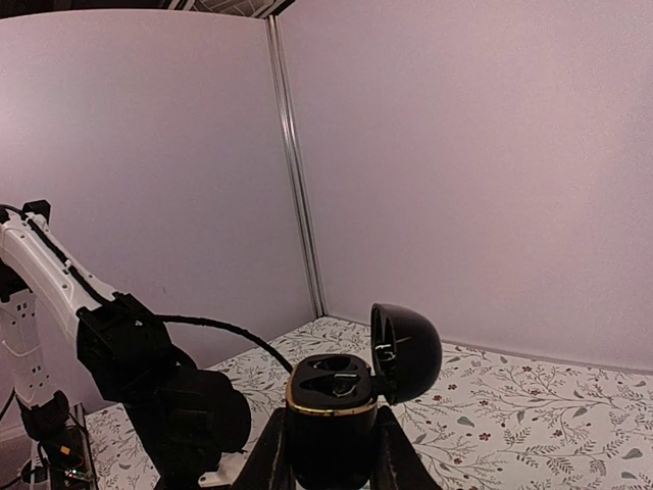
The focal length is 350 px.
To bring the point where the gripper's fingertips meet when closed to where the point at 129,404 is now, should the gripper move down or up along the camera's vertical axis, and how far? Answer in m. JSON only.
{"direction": "down", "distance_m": 0.091}

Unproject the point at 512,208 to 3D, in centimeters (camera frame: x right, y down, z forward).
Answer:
(33.5, -6.3, 56.9)

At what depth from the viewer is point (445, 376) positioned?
0.58m

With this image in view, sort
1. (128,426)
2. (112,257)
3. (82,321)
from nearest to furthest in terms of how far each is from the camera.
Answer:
(82,321) → (128,426) → (112,257)

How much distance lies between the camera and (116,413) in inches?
22.68

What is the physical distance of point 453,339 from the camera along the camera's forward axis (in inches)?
28.26

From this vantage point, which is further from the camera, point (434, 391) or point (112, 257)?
point (112, 257)

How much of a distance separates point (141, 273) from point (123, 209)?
5.97 inches

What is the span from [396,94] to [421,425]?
0.64m

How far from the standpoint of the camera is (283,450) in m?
0.07

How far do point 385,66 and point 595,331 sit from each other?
2.252 feet

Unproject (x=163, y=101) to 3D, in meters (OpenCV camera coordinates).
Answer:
(-0.403, -0.348, 0.743)

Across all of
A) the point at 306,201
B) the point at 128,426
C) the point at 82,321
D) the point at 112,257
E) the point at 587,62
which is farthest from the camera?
the point at 306,201

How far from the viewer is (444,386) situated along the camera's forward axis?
0.55 m

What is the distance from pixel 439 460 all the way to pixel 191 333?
65.1 centimetres

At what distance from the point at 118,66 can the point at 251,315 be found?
734 mm

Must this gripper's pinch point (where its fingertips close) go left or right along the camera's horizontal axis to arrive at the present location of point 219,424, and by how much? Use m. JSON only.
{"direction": "left", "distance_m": 0.087}

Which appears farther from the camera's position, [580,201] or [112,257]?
[112,257]

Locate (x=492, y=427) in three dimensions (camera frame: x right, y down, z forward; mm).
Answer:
(237, 265, 416)

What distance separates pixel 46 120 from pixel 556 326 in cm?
112.2

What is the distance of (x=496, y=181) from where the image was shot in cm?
58.3

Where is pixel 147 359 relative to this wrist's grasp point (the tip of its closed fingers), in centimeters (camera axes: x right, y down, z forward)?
(-15.9, 4.9, 17.1)

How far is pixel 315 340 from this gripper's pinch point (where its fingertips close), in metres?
0.78

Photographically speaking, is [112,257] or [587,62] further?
[112,257]

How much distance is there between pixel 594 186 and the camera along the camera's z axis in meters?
0.45

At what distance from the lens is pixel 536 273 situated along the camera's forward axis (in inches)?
21.84

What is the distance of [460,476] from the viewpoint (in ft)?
1.13
